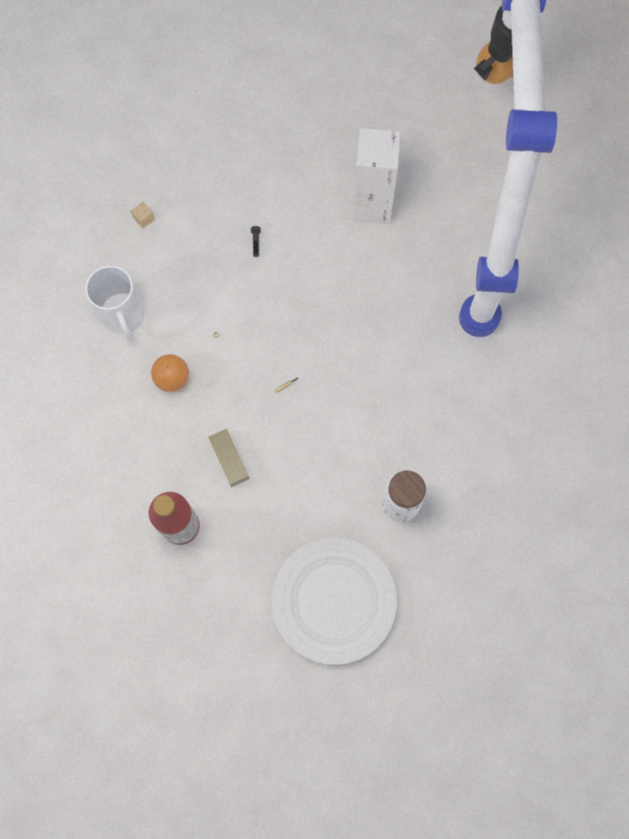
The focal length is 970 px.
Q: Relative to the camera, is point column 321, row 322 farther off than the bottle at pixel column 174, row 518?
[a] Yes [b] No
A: a
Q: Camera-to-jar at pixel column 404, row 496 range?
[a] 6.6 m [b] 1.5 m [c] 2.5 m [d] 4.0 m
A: b
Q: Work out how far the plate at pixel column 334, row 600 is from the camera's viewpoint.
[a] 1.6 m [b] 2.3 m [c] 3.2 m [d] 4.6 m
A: a
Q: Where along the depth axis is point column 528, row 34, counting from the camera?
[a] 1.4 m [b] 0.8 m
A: a
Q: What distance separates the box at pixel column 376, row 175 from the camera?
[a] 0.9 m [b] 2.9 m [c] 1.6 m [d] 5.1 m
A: c
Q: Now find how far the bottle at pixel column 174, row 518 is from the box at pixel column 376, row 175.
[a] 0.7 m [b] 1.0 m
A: a
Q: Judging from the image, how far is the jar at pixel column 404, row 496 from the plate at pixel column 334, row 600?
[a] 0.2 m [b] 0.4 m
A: a
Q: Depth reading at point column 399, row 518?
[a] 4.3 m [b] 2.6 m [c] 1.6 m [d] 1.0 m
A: c
